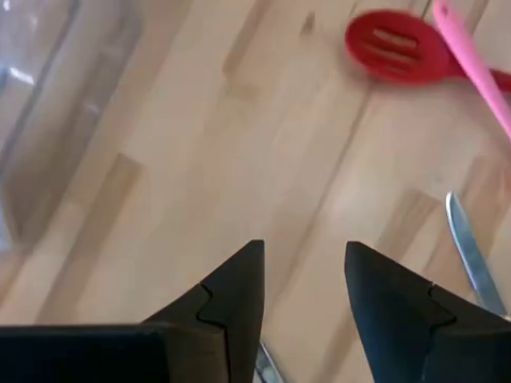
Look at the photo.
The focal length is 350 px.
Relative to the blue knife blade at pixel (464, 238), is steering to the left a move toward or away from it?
away from
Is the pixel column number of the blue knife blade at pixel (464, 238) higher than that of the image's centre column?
yes
